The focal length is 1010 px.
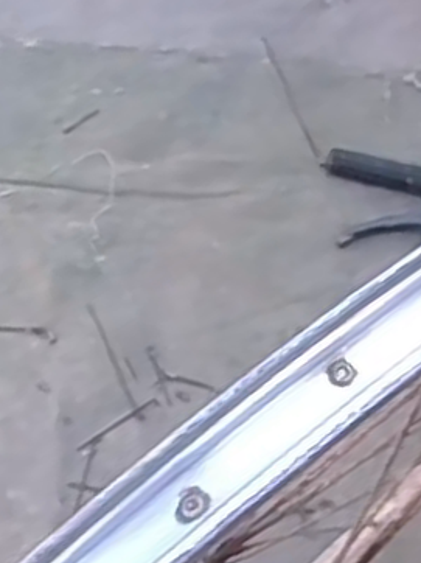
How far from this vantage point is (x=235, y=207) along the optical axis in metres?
1.003

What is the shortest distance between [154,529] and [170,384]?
0.663 m

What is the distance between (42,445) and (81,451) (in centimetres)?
3.4

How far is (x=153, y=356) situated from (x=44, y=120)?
305 mm

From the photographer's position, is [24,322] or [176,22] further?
[176,22]

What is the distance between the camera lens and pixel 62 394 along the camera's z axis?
0.886m

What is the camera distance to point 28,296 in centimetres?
94.5

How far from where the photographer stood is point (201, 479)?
24.2 cm

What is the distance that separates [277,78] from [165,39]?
0.461ft

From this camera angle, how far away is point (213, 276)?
964 mm

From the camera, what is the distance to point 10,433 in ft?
2.823

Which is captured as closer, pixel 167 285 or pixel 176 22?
pixel 167 285

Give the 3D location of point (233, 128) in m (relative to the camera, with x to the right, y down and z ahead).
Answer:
(0.024, -0.161, 1.071)

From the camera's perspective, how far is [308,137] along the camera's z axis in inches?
42.28

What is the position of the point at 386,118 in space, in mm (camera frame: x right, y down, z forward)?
(183, -170, 1084)

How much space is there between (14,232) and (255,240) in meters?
0.237

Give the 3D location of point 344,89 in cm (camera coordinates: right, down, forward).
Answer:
(14.5, -21.0, 112.5)

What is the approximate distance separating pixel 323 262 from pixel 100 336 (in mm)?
228

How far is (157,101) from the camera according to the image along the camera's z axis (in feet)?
3.548

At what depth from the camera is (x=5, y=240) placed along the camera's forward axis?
0.977 m
